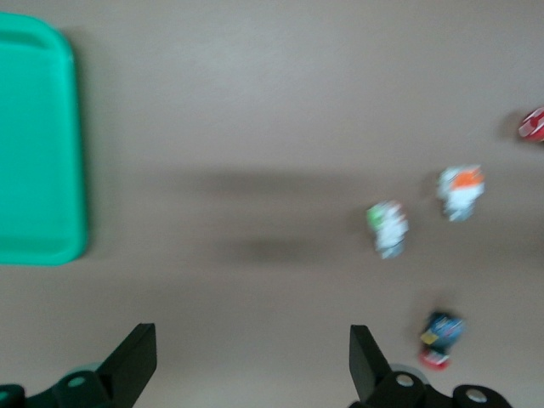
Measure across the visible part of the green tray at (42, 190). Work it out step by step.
True size ≈ 26.5 cm
Opposite edges: (43, 22), (43, 264)
Size in pixels = 264 - 22 = 242 px
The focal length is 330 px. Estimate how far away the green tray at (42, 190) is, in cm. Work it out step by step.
Depth = focal length × true size / size in pixels = 330 × 26.5 / 242 = 36.1 cm
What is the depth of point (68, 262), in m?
0.392
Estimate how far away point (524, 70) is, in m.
0.382
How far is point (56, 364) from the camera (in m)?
0.465
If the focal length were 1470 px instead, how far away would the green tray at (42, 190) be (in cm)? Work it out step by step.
Depth = focal length × true size / size in pixels = 1470 × 26.5 / 242 = 161.0 cm
